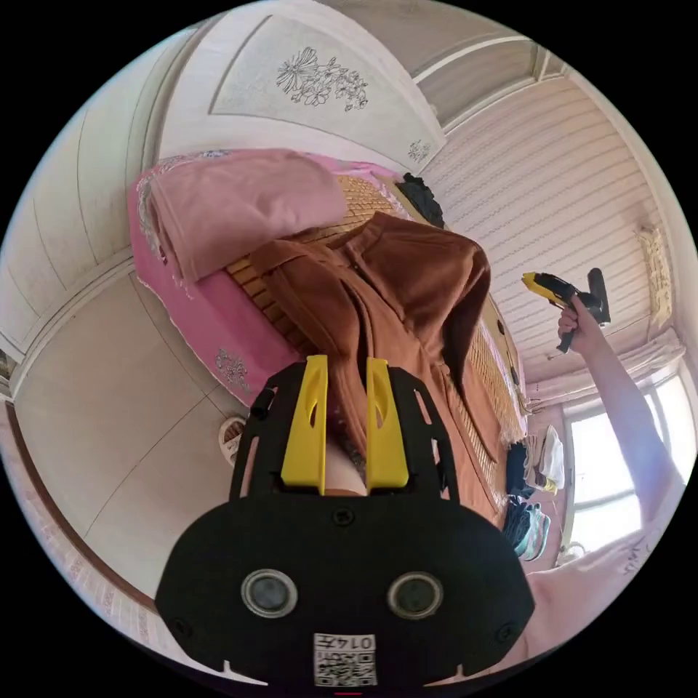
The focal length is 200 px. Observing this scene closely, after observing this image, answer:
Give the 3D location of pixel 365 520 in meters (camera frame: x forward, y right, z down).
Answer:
(0.044, 0.004, 0.044)

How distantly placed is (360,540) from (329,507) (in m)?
0.013

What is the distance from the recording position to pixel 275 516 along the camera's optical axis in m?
0.044

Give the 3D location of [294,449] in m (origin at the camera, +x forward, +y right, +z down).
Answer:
(0.069, -0.021, 0.034)

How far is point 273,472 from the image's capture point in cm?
6.2

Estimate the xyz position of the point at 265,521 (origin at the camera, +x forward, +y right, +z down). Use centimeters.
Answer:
(4.2, -2.4, 4.5)

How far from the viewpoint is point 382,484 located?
6.1cm

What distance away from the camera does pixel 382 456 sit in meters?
0.069

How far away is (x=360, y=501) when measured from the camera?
49 mm

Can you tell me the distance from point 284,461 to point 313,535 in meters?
0.030

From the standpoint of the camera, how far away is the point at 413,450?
70 mm

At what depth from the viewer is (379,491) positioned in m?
0.060

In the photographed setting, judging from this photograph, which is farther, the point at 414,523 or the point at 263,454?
the point at 263,454

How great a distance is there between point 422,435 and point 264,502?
6.1cm

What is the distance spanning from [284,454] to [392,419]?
45 mm

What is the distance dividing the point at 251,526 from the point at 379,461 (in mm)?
47

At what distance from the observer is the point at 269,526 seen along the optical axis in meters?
0.041

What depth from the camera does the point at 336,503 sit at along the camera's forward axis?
0.160 feet

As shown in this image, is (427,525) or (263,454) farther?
(263,454)
